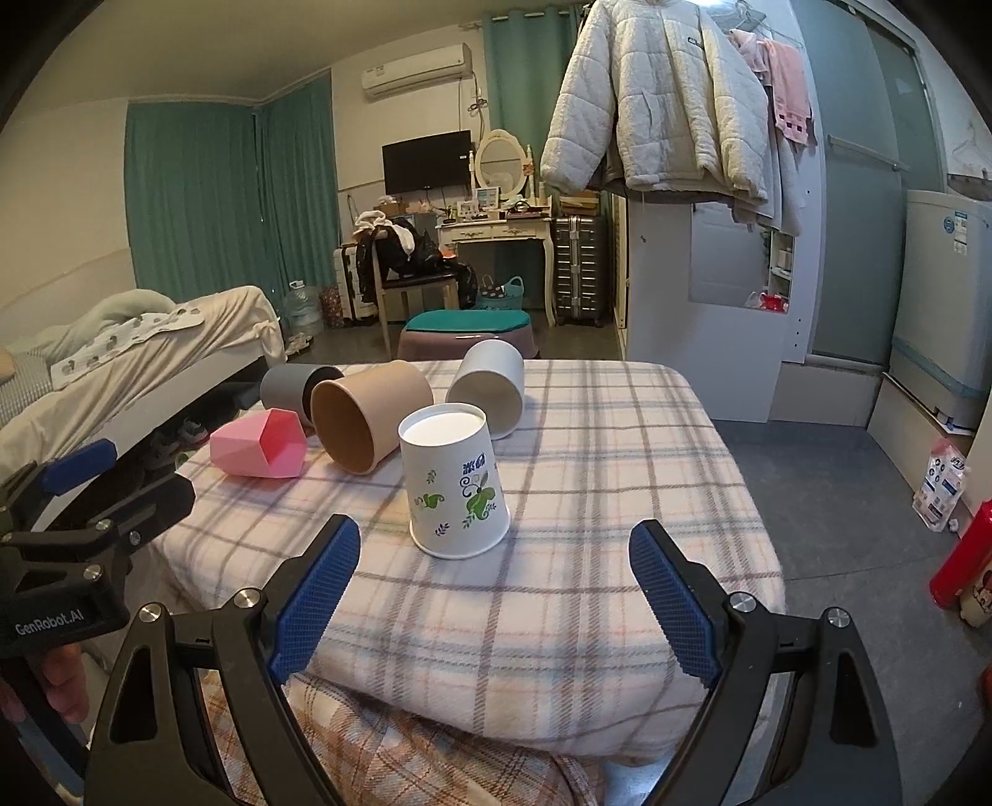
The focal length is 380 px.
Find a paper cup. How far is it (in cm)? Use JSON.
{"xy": [456, 480], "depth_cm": 21.7}
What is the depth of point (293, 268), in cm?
325.1
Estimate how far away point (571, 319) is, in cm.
245.4
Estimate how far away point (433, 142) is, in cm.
232.7
